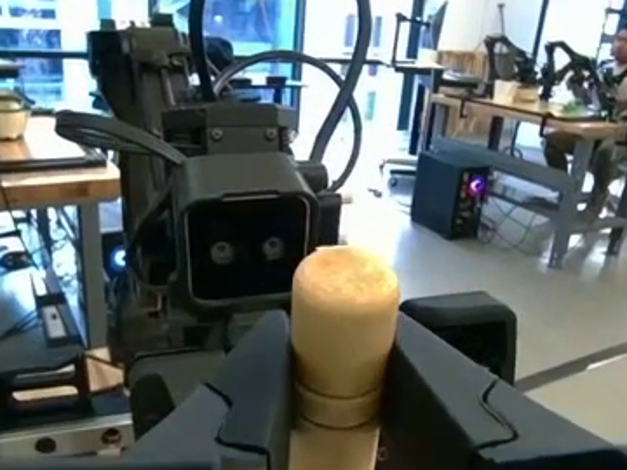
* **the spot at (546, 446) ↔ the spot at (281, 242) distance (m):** 0.15
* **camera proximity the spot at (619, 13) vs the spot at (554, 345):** spot at (554, 345)
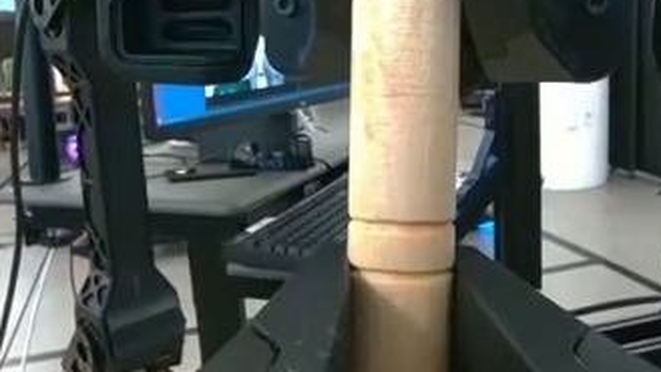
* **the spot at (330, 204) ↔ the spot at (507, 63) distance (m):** 0.86
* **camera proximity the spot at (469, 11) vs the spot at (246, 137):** spot at (469, 11)
